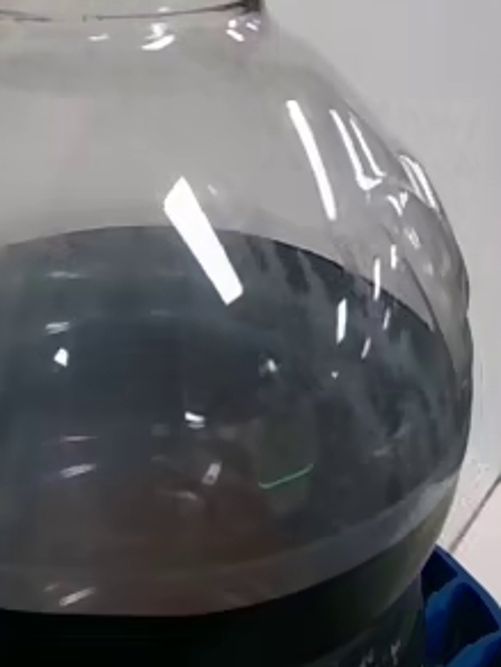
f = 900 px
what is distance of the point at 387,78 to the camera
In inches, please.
About 12.7in.
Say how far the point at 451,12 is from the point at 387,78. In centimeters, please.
About 5.2cm.
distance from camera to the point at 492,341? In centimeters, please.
About 56.5cm.
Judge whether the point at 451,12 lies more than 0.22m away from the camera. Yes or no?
Yes.
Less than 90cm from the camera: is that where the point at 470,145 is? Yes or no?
Yes.
